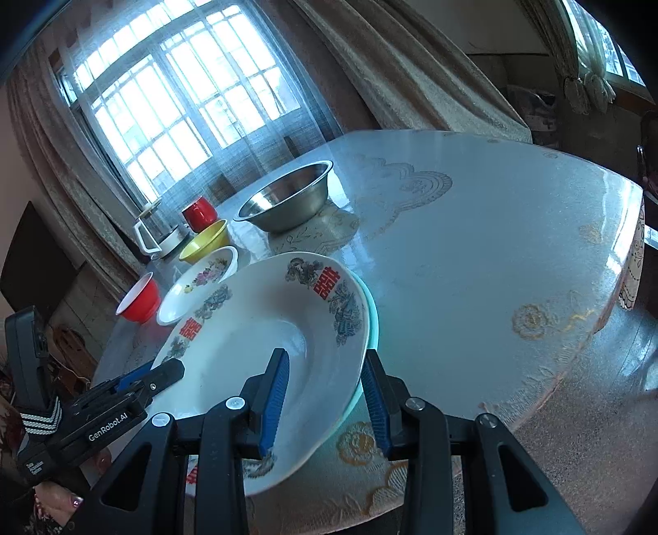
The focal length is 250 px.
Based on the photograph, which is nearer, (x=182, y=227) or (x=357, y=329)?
(x=357, y=329)

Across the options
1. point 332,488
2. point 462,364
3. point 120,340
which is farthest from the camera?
point 120,340

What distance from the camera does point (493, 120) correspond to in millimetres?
857

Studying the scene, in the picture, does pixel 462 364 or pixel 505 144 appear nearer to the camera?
pixel 462 364

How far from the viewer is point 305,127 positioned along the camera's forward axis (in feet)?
3.39

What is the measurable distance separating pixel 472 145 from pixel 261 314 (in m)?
0.42

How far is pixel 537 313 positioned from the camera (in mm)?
117

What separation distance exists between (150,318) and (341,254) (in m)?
0.39

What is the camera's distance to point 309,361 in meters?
0.15

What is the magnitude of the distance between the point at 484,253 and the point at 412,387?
12.2 centimetres

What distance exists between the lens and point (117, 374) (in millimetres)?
313

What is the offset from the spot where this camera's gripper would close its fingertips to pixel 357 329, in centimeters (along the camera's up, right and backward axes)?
(1.6, 1.5, 1.1)

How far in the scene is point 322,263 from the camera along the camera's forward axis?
170mm

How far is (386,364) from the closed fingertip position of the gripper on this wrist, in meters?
0.04

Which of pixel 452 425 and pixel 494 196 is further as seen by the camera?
pixel 494 196

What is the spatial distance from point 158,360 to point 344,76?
1.17m

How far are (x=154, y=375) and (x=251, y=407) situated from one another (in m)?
0.14

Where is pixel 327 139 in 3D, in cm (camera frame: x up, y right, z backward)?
(70.9, 2.1, -107.3)

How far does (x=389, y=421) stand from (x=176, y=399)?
0.582 ft

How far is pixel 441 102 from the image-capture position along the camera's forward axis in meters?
0.79

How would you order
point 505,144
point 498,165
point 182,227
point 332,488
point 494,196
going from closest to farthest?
1. point 332,488
2. point 494,196
3. point 498,165
4. point 505,144
5. point 182,227

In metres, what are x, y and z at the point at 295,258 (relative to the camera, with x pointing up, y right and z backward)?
(0.022, -0.022, -0.195)

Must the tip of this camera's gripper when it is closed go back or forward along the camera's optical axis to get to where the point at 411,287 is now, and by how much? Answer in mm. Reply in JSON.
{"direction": "forward", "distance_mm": 55}

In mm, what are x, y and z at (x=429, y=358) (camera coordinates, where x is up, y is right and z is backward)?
(-43, 63, -139)

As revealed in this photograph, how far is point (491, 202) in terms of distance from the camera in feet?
0.69

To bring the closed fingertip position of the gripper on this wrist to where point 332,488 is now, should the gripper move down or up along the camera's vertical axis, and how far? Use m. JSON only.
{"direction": "down", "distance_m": 0.072}

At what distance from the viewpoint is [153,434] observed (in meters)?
0.05
